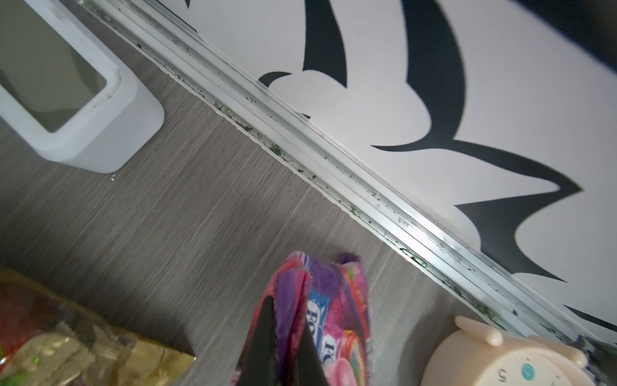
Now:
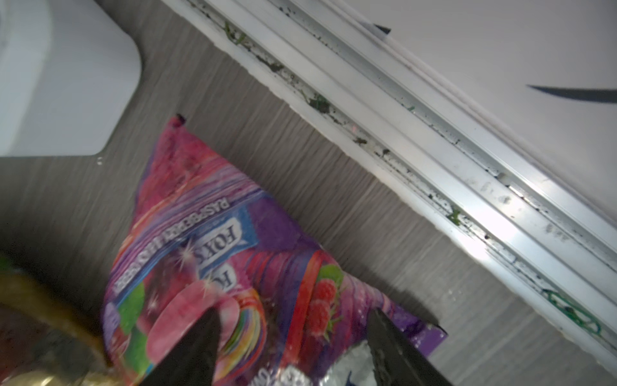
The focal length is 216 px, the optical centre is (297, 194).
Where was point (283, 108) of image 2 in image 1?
[258, 148]
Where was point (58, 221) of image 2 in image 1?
[54, 228]
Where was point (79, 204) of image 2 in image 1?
[84, 211]
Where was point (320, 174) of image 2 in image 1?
[280, 183]
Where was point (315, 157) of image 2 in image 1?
[277, 174]
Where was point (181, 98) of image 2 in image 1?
[190, 139]
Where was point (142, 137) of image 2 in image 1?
[157, 161]
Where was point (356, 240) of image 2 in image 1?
[303, 220]
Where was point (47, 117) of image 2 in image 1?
[107, 139]
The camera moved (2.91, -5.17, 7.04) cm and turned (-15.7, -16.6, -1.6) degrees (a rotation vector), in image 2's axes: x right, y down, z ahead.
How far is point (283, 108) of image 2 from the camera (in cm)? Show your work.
In image 1: (258, 148)
Lens distortion: small
With the camera's turn undone = (258, 148) rotated by (15.7, 16.6, 1.6) degrees = (323, 81)
Shift in x = 323 - 283 = 40 px
Pixels from centre = 323 - 297 = 26 px
Depth = (focal length * move right - pixels from centre * move ahead) / shift = (216 * 2.91 - 26 * 7.04) / 40 = (628.56 - 183.04) / 40 = 445.52 / 40 = 11.1 cm
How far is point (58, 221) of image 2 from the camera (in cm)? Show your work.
In image 1: (54, 228)
Lens distortion: small
With the camera's turn undone = (54, 228) rotated by (15.7, 16.6, 1.6) degrees = (163, 163)
Shift in x = 163 - 58 = 105 px
Pixels from centre = 163 - 297 = -134 px
Depth = (focal length * move right - pixels from centre * move ahead) / shift = (216 * 2.91 - (-134) * 7.04) / 105 = (628.56 - (-943.36)) / 105 = 1571.92 / 105 = 15.0 cm
